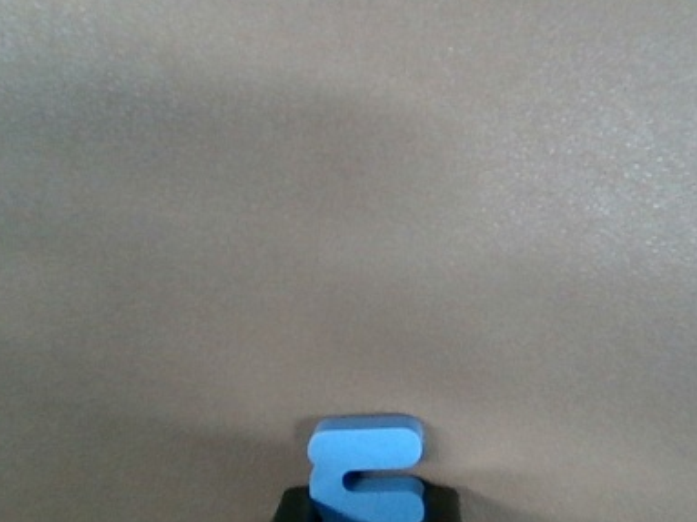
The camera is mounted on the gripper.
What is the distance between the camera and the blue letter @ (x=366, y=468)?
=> Depth: 14.4cm.
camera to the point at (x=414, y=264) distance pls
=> 14.8cm or so.
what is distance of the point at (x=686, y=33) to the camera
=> It's about 13.9cm away.
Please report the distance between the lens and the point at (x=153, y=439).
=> Depth: 15.7cm.
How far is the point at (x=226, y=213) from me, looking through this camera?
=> 14.9cm.
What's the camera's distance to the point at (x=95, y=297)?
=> Maybe 15.3cm.
